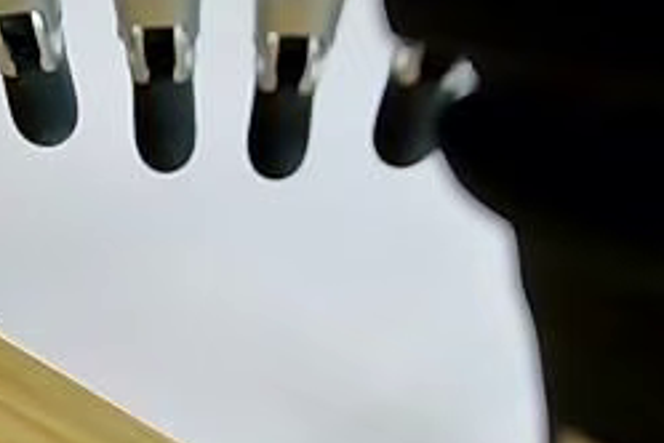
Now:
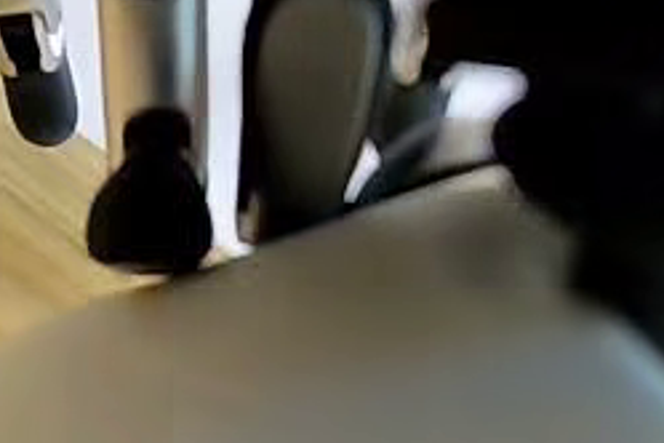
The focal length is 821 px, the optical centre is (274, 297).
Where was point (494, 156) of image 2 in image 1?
on the gripper
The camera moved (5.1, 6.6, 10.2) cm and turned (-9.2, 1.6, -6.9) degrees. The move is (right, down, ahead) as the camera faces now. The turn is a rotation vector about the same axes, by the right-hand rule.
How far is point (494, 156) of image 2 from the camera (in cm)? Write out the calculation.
Same point in image 1: it moves with the camera, so can't triangulate
Depth by eye ≈ 7.1 cm
